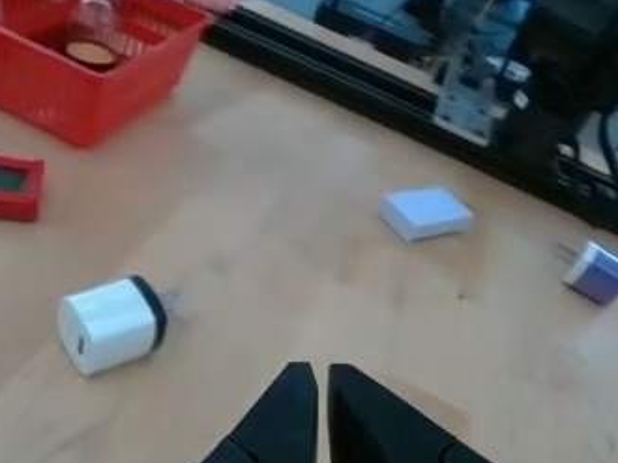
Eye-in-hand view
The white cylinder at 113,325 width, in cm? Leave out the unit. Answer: 4.3
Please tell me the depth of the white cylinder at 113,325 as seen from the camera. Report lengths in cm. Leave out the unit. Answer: 23.6
